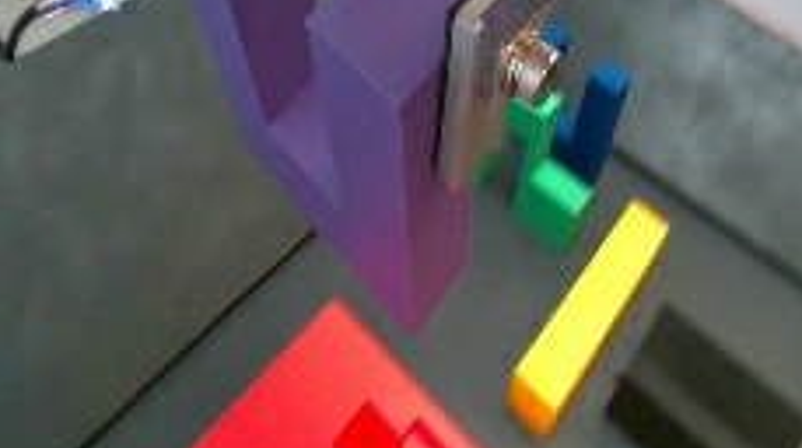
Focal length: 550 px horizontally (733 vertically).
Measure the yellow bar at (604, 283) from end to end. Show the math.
Physical span ~ 20.6 cm
Edges: (522, 418), (650, 209)
Span in pixels = sqrt((650 - 522)**2 + (418 - 209)**2) = 245 px
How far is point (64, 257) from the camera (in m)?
0.400
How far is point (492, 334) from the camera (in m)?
0.478
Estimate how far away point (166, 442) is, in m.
0.413
